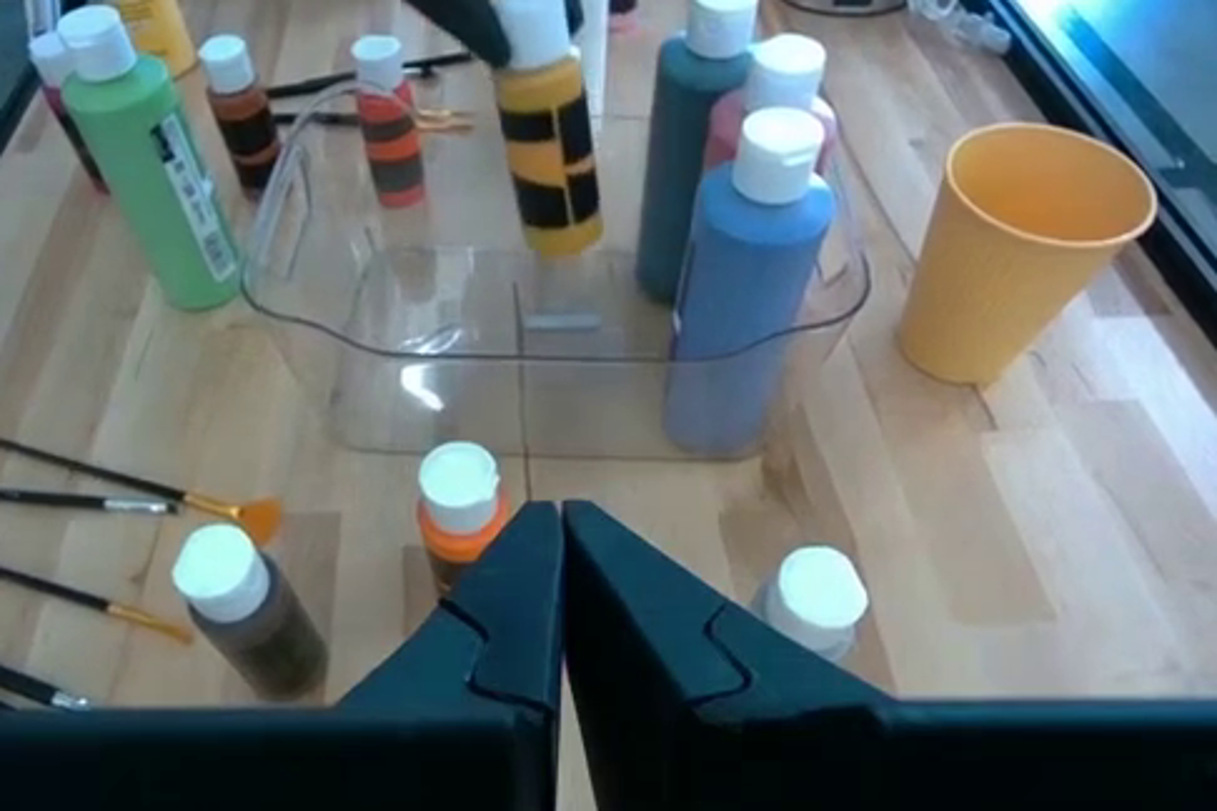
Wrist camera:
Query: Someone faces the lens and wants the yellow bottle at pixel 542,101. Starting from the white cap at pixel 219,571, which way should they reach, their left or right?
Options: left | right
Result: left
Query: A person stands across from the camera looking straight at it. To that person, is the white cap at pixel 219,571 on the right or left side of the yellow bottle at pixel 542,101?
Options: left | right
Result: right
